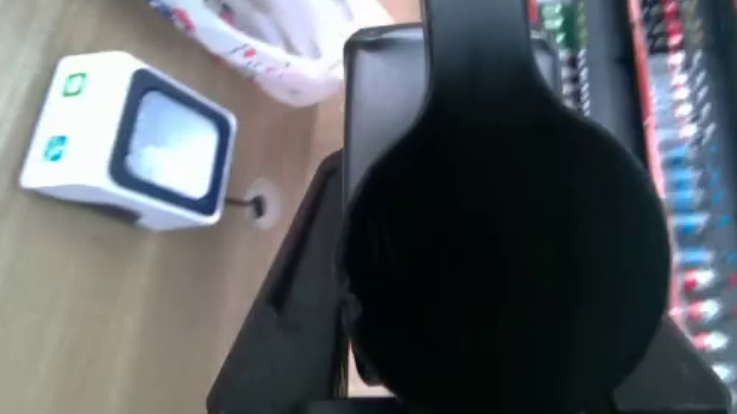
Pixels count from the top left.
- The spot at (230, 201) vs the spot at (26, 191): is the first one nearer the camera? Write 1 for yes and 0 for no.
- 0
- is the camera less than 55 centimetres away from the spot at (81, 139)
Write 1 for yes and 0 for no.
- 1
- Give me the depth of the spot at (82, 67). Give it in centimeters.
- It's about 32 centimetres away.
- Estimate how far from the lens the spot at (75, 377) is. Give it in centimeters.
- 36 centimetres.
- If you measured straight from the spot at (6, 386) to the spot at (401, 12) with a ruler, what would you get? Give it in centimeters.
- Estimated: 57 centimetres.
